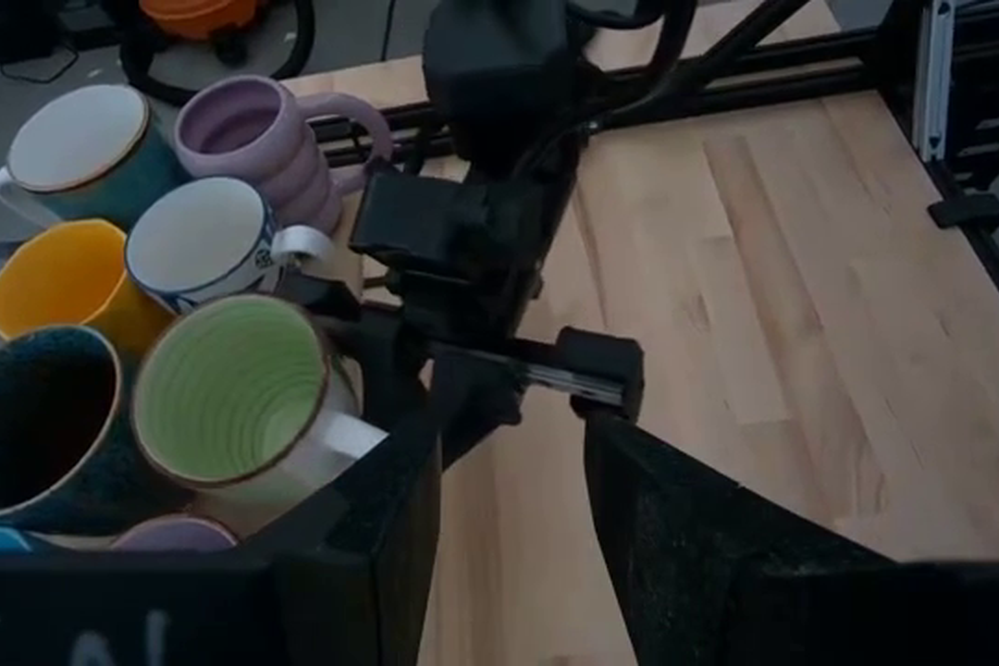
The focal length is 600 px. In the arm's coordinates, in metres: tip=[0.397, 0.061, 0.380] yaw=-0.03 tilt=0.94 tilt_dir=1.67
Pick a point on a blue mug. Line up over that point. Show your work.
Blue mug: at (91, 167)
Spot straight below the gripper: (582, 658)
Offset right in the image ≈ -0.256 m
Offset up in the image ≈ 0.237 m
Image right, in the arm's axes = (cos(yaw), sin(yaw)) = (cos(-0.03), sin(-0.03)) = (1.000, -0.030)
Image up, in the arm's axes = (-sin(yaw), cos(yaw)) = (0.030, 1.000)
Move = offset right · image right + offset up · image up = -0.256 · (1.000, -0.030) + 0.237 · (0.030, 1.000) = (-0.249, 0.245) m
Target = tip + move = (0.397, 0.061) + (-0.249, 0.245) = (0.148, 0.306) m
Distance to move = √((-0.249)² + 0.245²) = 0.349 m
Lined up before moving (within 0.02 m)? 0.349 ≥ 0.02, so no
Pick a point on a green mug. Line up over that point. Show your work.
Green mug: at (252, 433)
Spot straight below the gripper: (582, 658)
Offset right in the image ≈ -0.135 m
Offset up in the image ≈ 0.070 m
Image right, in the arm's axes = (cos(yaw), sin(yaw)) = (cos(-0.03), sin(-0.03)) = (1.000, -0.030)
Image up, in the arm's axes = (-sin(yaw), cos(yaw)) = (0.030, 1.000)
Move = offset right · image right + offset up · image up = -0.135 · (1.000, -0.030) + 0.070 · (0.030, 1.000) = (-0.133, 0.074) m
Target = tip + move = (0.397, 0.061) + (-0.133, 0.074) = (0.264, 0.135) m
Distance to move = √((-0.133)² + 0.074²) = 0.152 m
Lined up before moving (within 0.02 m)? 0.152 ≥ 0.02, so no
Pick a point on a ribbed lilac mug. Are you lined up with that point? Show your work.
Ribbed lilac mug: at (256, 111)
Spot straight below the gripper: (582, 658)
Offset right in the image ≈ -0.176 m
Offset up in the image ≈ 0.304 m
Image right, in the arm's axes = (cos(yaw), sin(yaw)) = (cos(-0.03), sin(-0.03)) = (1.000, -0.030)
Image up, in the arm's axes = (-sin(yaw), cos(yaw)) = (0.030, 1.000)
Move = offset right · image right + offset up · image up = -0.176 · (1.000, -0.030) + 0.304 · (0.030, 1.000) = (-0.167, 0.309) m
Target = tip + move = (0.397, 0.061) + (-0.167, 0.309) = (0.230, 0.370) m
Distance to move = √((-0.167)² + 0.309²) = 0.351 m
Lined up (within 0.02 m)? 0.351 ≥ 0.02, so no
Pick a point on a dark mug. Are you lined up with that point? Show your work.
Dark mug: at (34, 465)
Spot straight below the gripper: (582, 658)
Offset right in the image ≈ -0.281 m
Offset up in the image ≈ 0.078 m
Image right, in the arm's axes = (cos(yaw), sin(yaw)) = (cos(-0.03), sin(-0.03)) = (1.000, -0.030)
Image up, in the arm's axes = (-sin(yaw), cos(yaw)) = (0.030, 1.000)
Move = offset right · image right + offset up · image up = -0.281 · (1.000, -0.030) + 0.078 · (0.030, 1.000) = (-0.279, 0.086) m
Target = tip + move = (0.397, 0.061) + (-0.279, 0.086) = (0.118, 0.147) m
Distance to move = √((-0.279)² + 0.086²) = 0.292 m
Lined up (within 0.02 m)? 0.292 ≥ 0.02, so no
